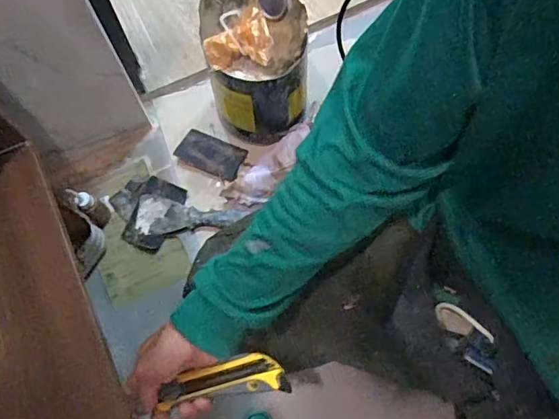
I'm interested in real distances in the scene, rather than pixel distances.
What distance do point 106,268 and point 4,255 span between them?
17.4 cm

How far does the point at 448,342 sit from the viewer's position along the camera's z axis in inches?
18.83

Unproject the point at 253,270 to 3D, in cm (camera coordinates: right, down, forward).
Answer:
(-2.5, 5.8, 45.9)

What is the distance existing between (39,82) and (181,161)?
10.14 inches

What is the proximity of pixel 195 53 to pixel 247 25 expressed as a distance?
287 millimetres

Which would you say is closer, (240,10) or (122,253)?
(240,10)

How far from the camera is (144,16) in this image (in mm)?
944

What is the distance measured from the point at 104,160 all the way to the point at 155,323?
313 mm

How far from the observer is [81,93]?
2.417 ft

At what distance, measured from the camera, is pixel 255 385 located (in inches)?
18.84

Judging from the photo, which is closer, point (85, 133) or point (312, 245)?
point (312, 245)

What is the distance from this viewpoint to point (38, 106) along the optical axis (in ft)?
2.36

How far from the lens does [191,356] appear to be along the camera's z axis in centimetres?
48.1

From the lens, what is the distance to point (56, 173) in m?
0.85

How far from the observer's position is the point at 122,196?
844 mm

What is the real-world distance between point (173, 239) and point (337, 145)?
1.562 feet

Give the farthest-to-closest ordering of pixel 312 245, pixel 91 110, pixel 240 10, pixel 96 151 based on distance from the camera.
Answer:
pixel 96 151
pixel 91 110
pixel 240 10
pixel 312 245

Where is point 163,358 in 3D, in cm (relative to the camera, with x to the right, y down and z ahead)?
(-11.4, 14.6, 47.4)

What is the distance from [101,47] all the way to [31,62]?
0.325 feet

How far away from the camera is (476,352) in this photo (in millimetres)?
435

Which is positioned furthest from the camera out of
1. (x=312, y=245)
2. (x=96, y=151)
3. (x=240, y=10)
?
(x=96, y=151)

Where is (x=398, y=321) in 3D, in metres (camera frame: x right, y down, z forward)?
(0.126, 0.119, 0.515)

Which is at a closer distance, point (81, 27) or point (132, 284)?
point (81, 27)
